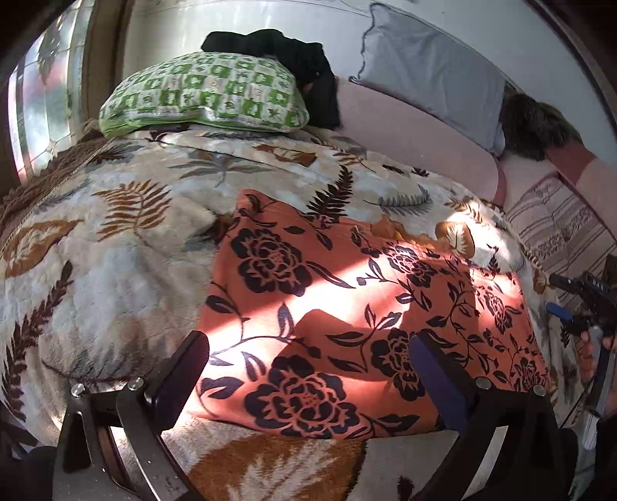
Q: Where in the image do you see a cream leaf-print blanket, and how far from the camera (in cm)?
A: (x=115, y=251), 18 cm
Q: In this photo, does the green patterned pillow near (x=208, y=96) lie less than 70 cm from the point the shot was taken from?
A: yes
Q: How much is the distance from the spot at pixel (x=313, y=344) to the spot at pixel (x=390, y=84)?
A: 77 cm
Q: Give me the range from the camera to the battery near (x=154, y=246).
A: I'd need a view that shows the battery, and this one doesn't.
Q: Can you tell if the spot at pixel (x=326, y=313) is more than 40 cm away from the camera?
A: no
